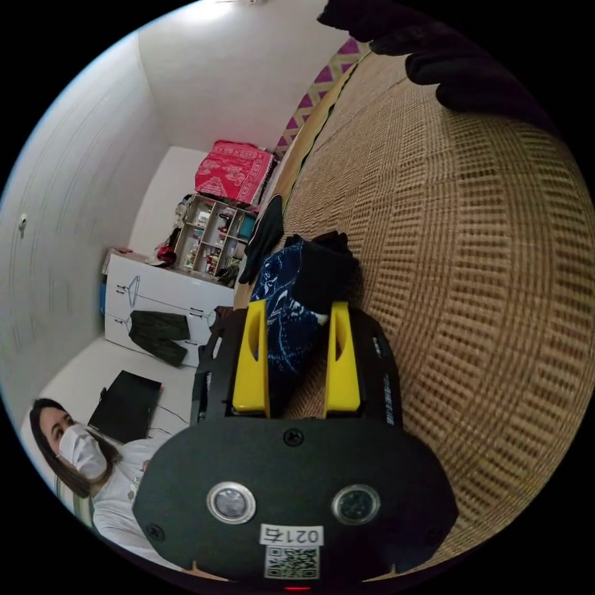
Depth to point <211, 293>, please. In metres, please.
2.183 metres
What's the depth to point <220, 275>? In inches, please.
88.3 inches
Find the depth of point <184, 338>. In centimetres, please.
213.5 centimetres
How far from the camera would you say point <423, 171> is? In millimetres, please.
105 millimetres
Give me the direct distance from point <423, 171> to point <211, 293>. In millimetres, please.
2451 millimetres
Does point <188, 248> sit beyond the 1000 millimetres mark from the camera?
yes
